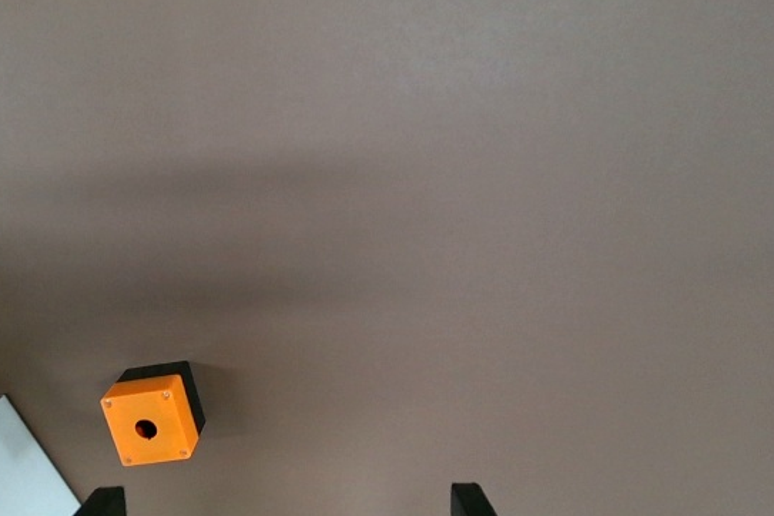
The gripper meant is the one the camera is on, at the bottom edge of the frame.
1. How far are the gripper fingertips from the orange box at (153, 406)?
15.6 in, roughly.
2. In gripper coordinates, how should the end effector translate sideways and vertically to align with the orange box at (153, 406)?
Move 5.9 in left and 3.6 in down.
